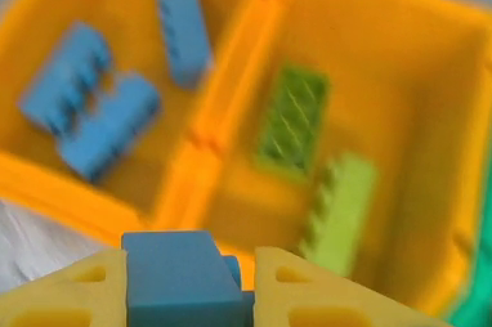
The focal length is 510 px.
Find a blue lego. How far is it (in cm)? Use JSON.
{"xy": [179, 4], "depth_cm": 31.0}
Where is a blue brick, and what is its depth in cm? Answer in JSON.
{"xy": [184, 300], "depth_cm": 7.1}
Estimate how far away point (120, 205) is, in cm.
25.1
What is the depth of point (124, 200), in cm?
29.3
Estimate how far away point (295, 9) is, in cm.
30.5
